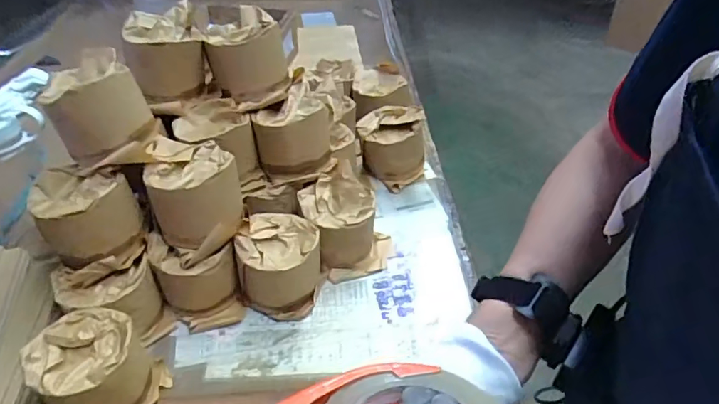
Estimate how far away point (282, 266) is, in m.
0.555
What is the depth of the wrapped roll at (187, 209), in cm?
56.4
